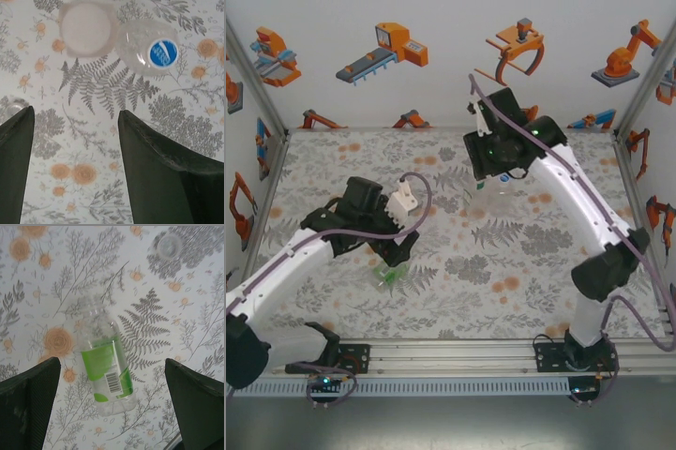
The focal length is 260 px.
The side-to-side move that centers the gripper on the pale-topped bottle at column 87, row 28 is 1.4 cm right.
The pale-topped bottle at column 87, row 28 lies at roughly 38.6 cm from the camera.
